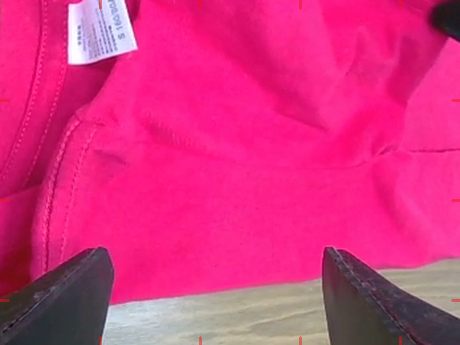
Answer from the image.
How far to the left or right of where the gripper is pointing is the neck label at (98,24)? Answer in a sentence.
I need to move sideways to line up with the neck label at (98,24), and the move is 4.8 centimetres left.

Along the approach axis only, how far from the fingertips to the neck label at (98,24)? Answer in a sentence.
The approach-axis offset between the TCP and the neck label at (98,24) is 10.2 centimetres.

